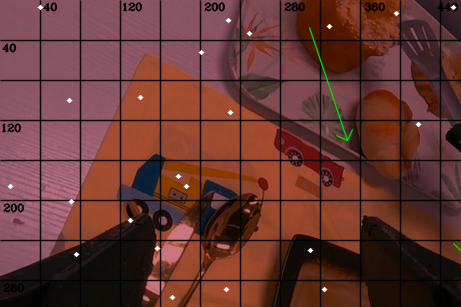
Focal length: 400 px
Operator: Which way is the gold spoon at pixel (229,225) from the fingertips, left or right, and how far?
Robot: Left: 3.0 cm
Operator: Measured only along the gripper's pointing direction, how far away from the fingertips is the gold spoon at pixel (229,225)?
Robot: 10.2 cm
